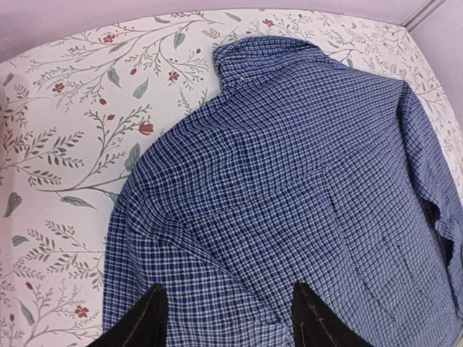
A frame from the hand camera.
Operator: To get to the dark garment @ x=142, y=328, does the sleeve @ x=432, y=181 need to travel up or down in the frame?
Robot: down
Operator: Would a person carrying the dark garment @ x=142, y=328 over to the sleeve @ x=432, y=181 have to move it toward the right or the left side of the photo?
Robot: right
Operator: For the dark blue checked shirt @ x=307, y=176 to end up at the dark garment @ x=142, y=328, does it shift right or left?
Robot: left
Operator: Would 14 cm of travel straight ahead put the fingertips short of the sleeve @ x=432, y=181? (Y/N)
Robot: Y
